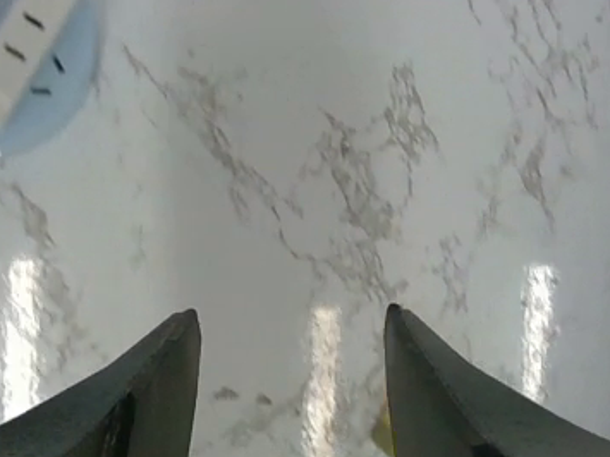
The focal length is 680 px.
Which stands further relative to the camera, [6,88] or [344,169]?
[344,169]

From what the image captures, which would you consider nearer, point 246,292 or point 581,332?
point 246,292

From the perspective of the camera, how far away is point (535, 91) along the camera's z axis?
1.235ft

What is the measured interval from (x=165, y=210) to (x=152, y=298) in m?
0.043

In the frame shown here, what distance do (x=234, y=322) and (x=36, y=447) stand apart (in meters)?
0.265

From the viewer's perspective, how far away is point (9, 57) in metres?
0.258

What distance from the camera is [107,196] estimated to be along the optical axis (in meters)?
0.320

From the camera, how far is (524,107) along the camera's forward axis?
37.5cm

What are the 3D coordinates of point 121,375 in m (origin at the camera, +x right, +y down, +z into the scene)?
(-0.029, 0.023, 0.104)

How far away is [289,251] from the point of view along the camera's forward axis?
0.344 metres

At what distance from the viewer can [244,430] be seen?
1.124 ft

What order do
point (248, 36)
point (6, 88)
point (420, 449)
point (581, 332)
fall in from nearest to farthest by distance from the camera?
1. point (420, 449)
2. point (6, 88)
3. point (248, 36)
4. point (581, 332)

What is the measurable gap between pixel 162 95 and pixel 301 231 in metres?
0.096

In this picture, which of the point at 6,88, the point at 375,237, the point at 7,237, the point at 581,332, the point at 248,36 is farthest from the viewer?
the point at 581,332

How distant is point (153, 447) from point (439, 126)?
0.954 ft

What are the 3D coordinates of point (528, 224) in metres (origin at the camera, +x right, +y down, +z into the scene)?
(0.125, -0.002, 0.379)

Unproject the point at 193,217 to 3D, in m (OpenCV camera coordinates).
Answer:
(-0.055, -0.005, 0.331)

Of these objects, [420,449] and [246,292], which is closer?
[420,449]

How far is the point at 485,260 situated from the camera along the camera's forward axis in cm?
37.3

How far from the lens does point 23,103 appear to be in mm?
294

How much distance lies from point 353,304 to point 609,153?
0.176 metres

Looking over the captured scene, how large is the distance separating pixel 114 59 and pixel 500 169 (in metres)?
0.211

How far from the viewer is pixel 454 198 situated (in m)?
0.367
